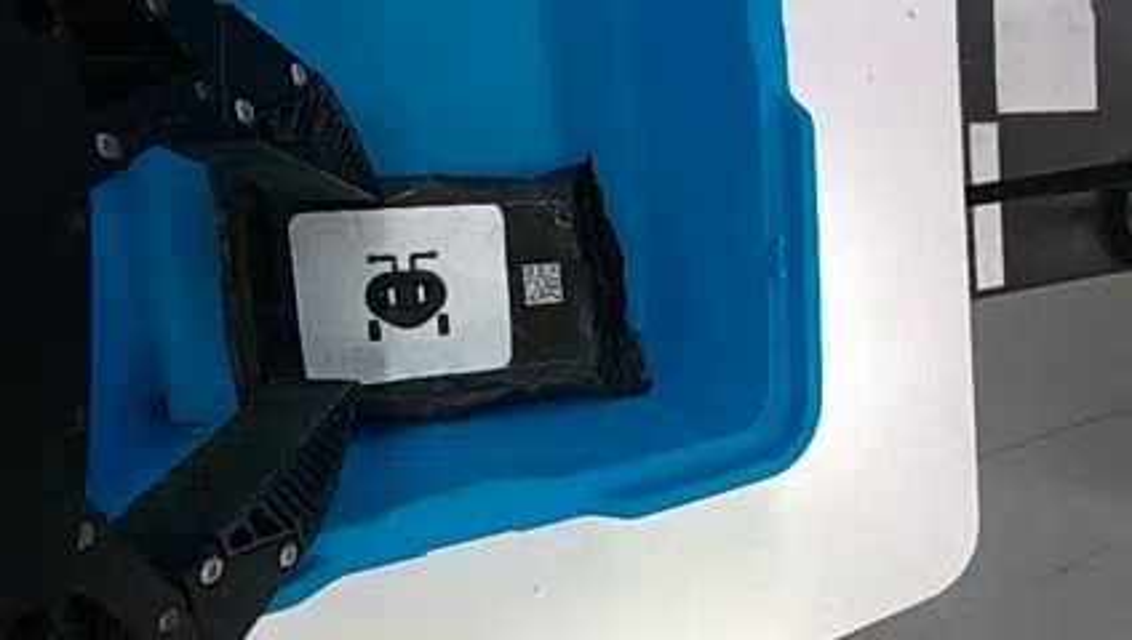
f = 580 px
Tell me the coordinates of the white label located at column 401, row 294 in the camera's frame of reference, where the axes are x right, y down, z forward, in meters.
(-0.058, -0.008, 0.195)
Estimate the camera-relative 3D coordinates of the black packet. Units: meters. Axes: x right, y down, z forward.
(0.001, 0.011, 0.218)
